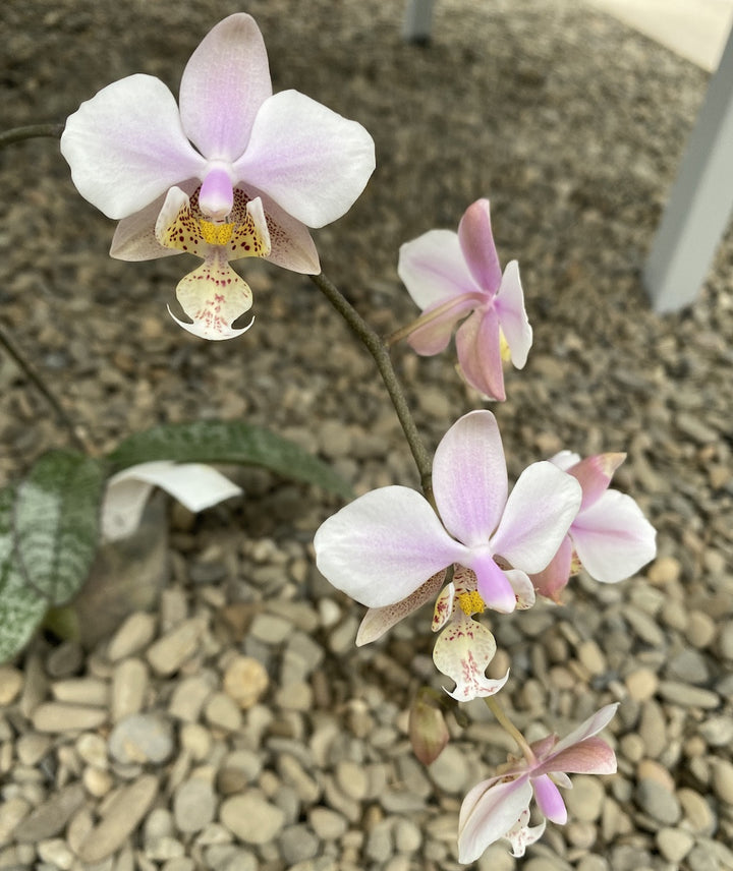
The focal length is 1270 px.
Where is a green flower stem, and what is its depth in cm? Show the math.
Position in the image: (385, 372)
Endpoints: (322, 273), (434, 503)
Size in pixels = sqrt((434 - 322)^2 + (503 - 273)^2) = 256 px
True size ≈ 5.9 cm
Depth = focal length * true size / size in pixels = 1270 * 5.9 / 256 = 29.3 cm
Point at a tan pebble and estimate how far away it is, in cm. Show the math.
Position in the image: (119, 819)
Endpoints: (85, 861), (154, 777)
Size in pixels = sqrt((154 - 85)^2 + (861 - 777)^2) = 109 px
True size ≈ 3.5 cm
Depth = focal length * true size / size in pixels = 1270 * 3.5 / 109 = 40.8 cm
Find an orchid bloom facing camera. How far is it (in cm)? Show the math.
Position in the image: (217, 169)
Endpoints: (61, 141), (357, 196)
Size in pixels = sqrt((357 - 61)^2 + (196 - 141)^2) = 301 px
True size ≈ 6.6 cm
Depth = focal length * true size / size in pixels = 1270 * 6.6 / 301 = 27.8 cm
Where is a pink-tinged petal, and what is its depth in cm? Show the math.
Position in the image: (383, 545)
Endpoints: (316, 560), (446, 533)
Size in pixels = sqrt((446 - 316)^2 + (560 - 533)^2) = 133 px
True size ≈ 2.8 cm
Depth = focal length * true size / size in pixels = 1270 * 2.8 / 133 = 26.7 cm
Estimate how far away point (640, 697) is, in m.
0.458
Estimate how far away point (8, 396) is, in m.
0.542
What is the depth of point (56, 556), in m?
0.404
